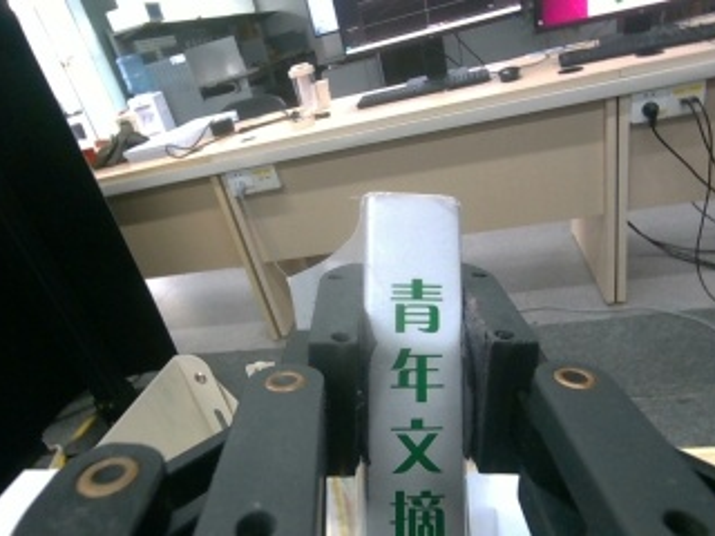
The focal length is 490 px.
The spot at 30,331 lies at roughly 1.4 m from the camera.
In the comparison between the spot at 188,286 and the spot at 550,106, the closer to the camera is the spot at 550,106.
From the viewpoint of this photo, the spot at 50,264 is 1.4 m away.
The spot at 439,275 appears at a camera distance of 0.1 m.
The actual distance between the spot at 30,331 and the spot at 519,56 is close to 1.9 m.
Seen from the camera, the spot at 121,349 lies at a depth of 1.6 m.
